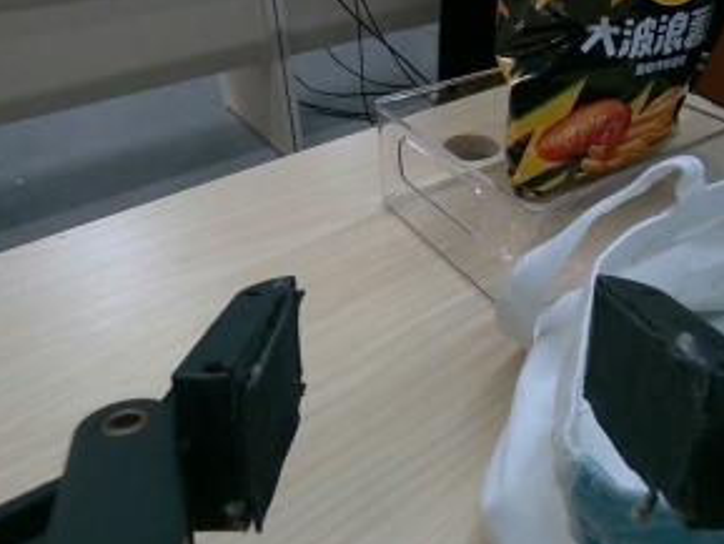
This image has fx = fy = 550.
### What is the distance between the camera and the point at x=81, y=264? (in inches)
The camera is 14.5 in from the point at x=81, y=264.

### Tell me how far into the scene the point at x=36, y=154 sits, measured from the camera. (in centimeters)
It's roughly 188.4 cm from the lens.

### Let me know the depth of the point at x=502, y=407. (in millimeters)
Close to 262 mm.

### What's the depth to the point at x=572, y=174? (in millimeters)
About 364 mm.

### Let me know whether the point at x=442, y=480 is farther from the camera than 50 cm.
No.

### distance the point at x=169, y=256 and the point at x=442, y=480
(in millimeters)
Approximately 233 mm.

